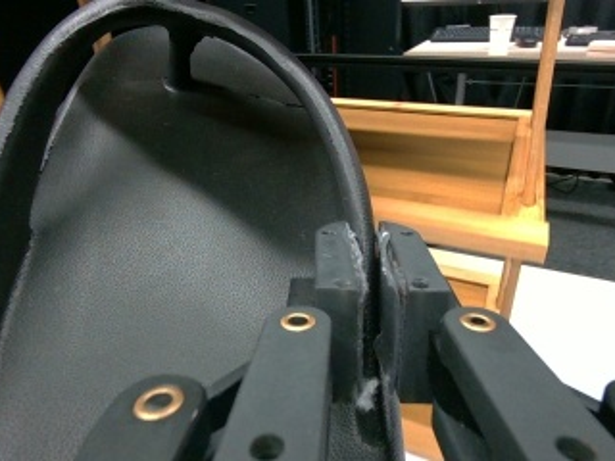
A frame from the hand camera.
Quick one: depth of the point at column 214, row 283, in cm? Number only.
14.4
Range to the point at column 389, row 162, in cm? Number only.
28.0
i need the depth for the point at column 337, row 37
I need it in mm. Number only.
2037
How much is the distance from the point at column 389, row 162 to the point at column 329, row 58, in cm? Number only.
111.2
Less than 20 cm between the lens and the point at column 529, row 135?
No
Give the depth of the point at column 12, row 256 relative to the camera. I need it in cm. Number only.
16.4
